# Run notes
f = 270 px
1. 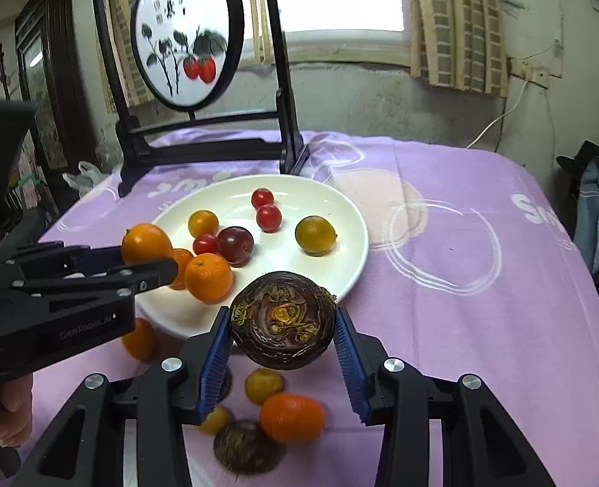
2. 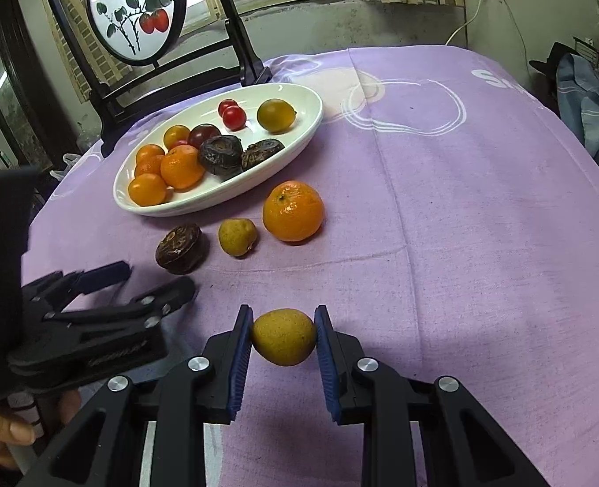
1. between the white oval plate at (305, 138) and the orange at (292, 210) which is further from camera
the white oval plate
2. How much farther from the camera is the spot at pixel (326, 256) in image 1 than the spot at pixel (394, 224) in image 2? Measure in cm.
10.2 centimetres
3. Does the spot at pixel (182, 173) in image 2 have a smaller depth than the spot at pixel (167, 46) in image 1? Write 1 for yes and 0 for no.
1
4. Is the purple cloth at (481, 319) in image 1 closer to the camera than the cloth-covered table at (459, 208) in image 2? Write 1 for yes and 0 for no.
0
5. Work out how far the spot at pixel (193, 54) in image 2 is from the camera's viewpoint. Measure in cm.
35.3 centimetres
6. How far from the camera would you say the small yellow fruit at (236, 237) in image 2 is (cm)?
18.1 centimetres
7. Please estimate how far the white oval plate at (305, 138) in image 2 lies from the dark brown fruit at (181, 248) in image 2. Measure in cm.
13.1 centimetres
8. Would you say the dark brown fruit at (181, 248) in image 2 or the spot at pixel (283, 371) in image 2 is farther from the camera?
the dark brown fruit at (181, 248) in image 2
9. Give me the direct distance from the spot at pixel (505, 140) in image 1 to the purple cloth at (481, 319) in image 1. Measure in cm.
94.2 centimetres
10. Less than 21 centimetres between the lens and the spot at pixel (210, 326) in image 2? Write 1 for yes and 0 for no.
1
